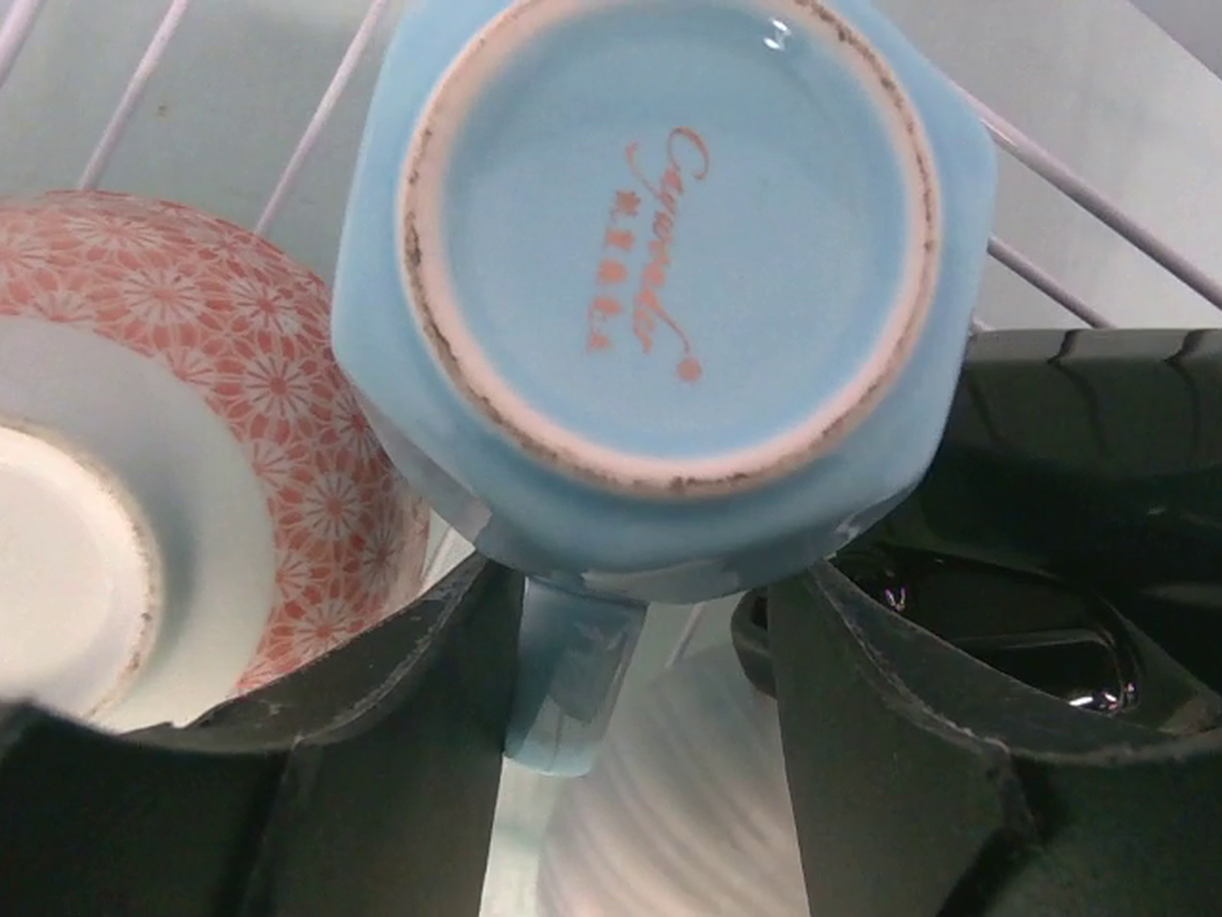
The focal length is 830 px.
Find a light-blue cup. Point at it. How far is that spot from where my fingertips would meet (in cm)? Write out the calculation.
Where the fingertips would meet: at (643, 552), depth ≈ 14.9 cm
Light-blue cup: at (671, 209), depth ≈ 8.3 cm
Ahead = object depth - fingertip depth = 8.3 - 14.9 = -6.6 cm
Right of the fingertips ≈ 0.3 cm
Down from the fingertips ≈ -4.2 cm
Distance = sqrt(ahead^2 + right^2 + down^2) = sqrt((-6.6)^2 + 0.3^2 + (-4.2)^2) = 7.8 cm
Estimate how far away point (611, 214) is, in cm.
8.3
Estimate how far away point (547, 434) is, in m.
0.081
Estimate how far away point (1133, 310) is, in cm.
24.6
